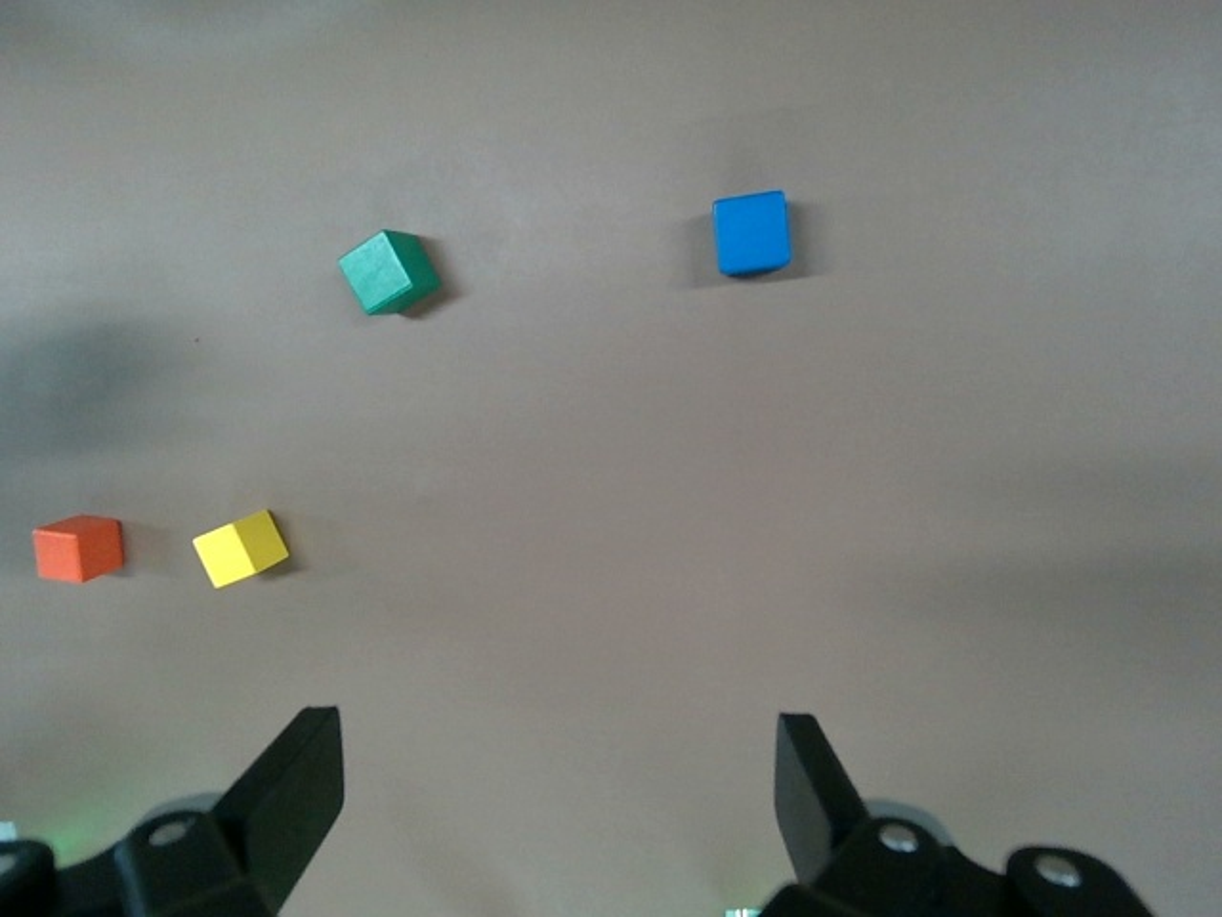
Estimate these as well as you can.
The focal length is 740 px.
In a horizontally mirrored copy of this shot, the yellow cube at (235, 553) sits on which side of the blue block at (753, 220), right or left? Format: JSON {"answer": "right"}
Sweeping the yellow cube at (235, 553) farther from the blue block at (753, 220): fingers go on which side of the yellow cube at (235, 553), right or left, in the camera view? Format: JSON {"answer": "right"}
